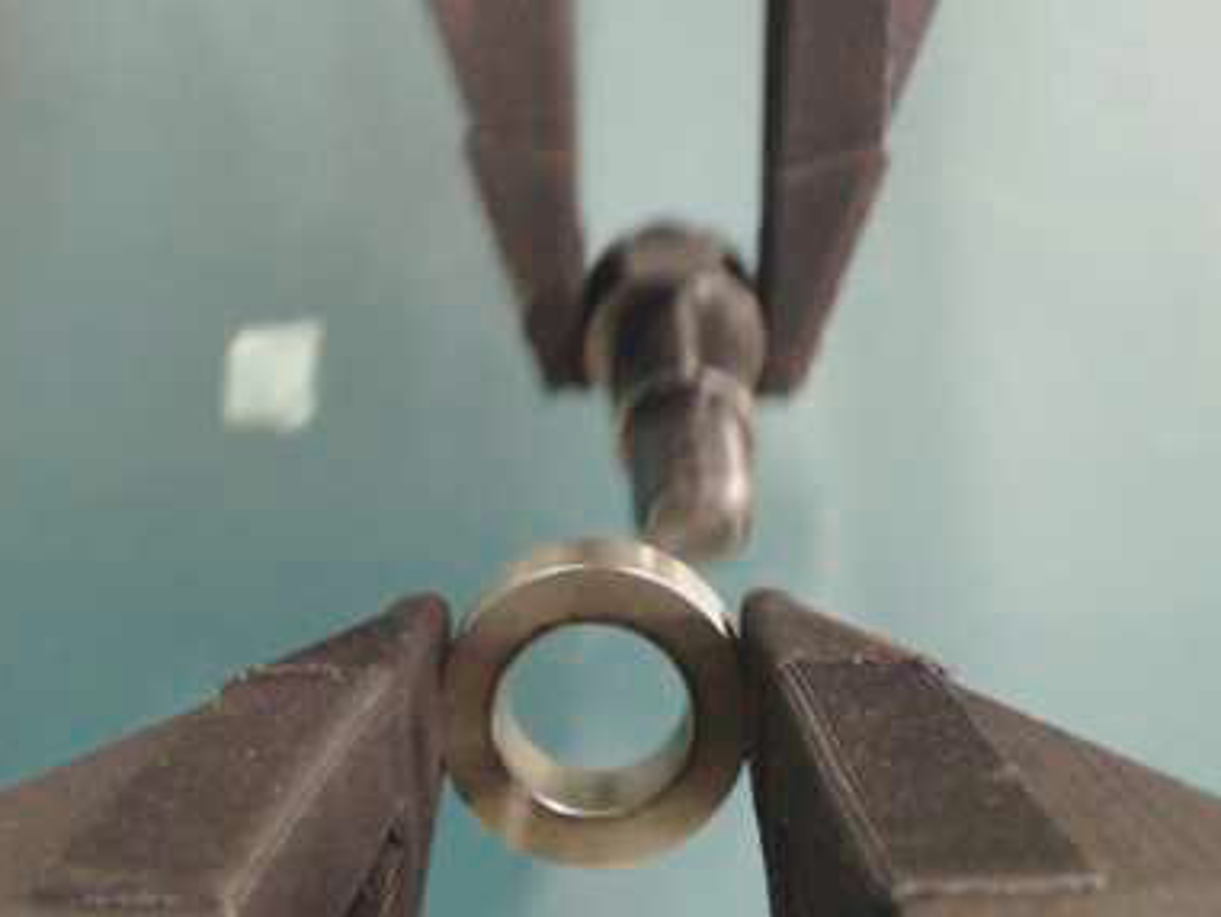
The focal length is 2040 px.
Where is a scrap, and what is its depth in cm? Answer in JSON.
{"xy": [274, 370], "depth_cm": 29.2}
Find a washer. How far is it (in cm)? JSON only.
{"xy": [597, 700], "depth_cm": 27.4}
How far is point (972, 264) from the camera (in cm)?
32.2
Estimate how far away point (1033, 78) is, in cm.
34.4
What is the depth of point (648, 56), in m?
0.333
